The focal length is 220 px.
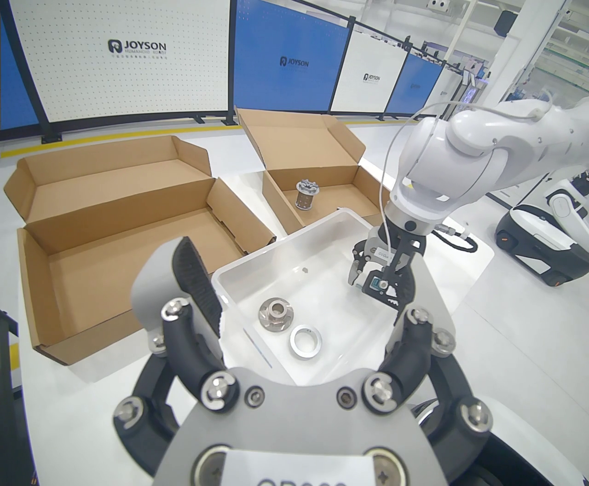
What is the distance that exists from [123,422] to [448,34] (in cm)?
532.6

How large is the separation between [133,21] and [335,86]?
1773 mm

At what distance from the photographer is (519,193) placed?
7.621 ft

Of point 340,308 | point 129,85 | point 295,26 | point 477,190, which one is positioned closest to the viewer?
point 477,190

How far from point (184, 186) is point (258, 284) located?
0.821ft

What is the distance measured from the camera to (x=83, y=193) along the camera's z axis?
0.42m

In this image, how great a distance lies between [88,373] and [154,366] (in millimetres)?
302

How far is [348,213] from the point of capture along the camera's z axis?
429 mm

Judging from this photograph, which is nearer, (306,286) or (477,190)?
(477,190)

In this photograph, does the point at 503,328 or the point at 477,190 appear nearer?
the point at 477,190

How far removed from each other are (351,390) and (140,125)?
218.5 centimetres

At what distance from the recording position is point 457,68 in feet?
10.73

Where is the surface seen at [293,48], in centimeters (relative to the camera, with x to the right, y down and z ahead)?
(1.8, -162.5, 174.6)

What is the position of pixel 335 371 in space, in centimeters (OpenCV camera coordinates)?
(6.6, 19.0, 32.6)

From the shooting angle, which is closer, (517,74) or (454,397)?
(454,397)

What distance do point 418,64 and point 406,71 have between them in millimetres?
242

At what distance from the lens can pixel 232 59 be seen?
62.08 inches

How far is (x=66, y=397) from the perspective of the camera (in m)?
0.24

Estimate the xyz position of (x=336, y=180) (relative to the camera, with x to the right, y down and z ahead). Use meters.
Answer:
(0.136, -0.195, 0.662)

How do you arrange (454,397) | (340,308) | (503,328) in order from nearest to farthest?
(454,397)
(340,308)
(503,328)

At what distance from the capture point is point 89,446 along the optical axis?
21.8cm

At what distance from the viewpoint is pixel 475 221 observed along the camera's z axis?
195.9cm

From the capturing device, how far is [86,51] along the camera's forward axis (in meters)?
1.15
